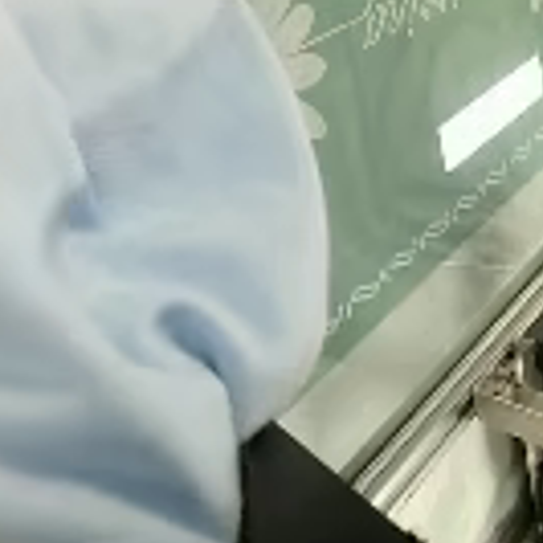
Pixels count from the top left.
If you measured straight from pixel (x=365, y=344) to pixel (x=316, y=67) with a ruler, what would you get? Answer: about 124 millimeters
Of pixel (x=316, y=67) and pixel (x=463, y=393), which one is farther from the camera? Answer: pixel (x=463, y=393)
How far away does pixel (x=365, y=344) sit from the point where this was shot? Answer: about 436 millimeters
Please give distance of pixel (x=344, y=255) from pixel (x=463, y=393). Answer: about 120 millimeters
